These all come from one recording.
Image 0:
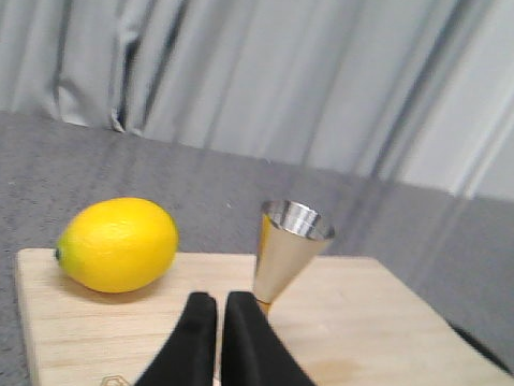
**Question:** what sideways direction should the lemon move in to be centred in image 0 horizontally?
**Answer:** right

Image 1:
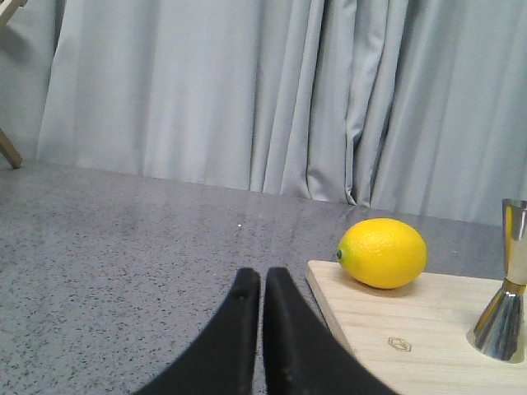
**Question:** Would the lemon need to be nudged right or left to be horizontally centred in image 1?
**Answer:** left

